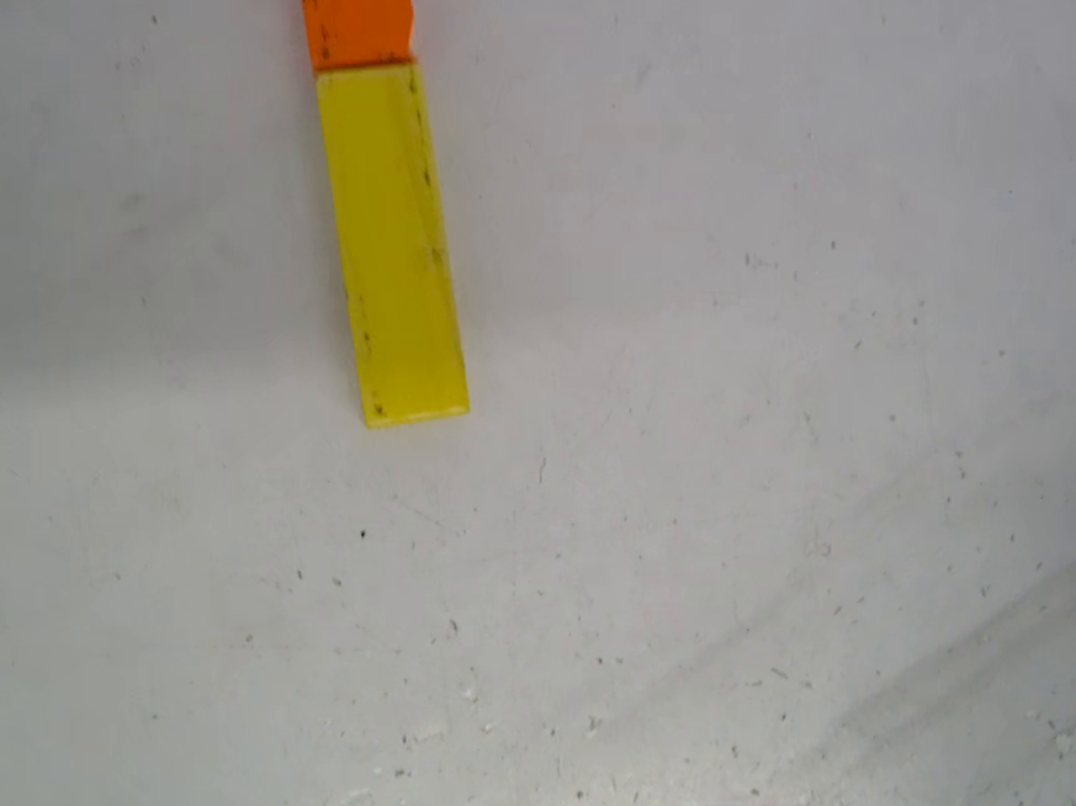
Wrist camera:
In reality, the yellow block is 1.1 in wide.
